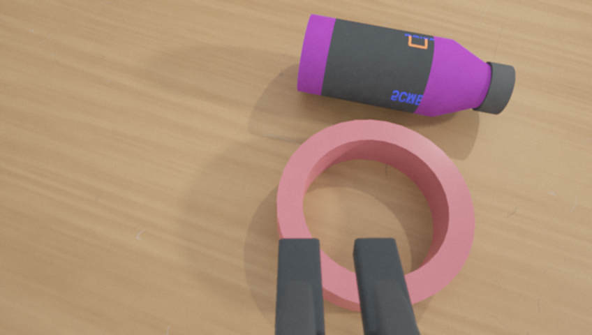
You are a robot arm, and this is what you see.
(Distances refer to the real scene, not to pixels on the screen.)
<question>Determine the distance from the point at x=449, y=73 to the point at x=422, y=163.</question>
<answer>about 2.1 inches</answer>
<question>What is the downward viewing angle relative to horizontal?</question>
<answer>about 64°</answer>
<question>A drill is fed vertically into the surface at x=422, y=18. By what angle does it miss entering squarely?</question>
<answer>about 0°</answer>
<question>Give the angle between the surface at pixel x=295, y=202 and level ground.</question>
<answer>about 0°</answer>
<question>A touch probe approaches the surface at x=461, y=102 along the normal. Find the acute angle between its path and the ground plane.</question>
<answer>about 11°</answer>
